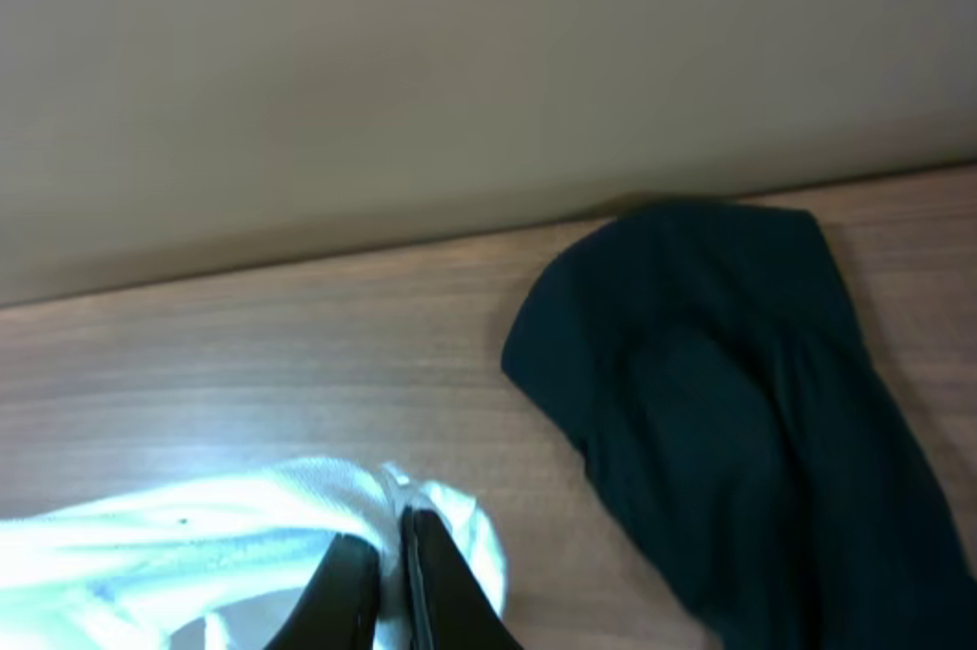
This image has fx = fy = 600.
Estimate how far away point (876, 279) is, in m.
0.314
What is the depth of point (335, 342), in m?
0.428
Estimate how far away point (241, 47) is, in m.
0.262
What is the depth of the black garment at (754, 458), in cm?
27.5
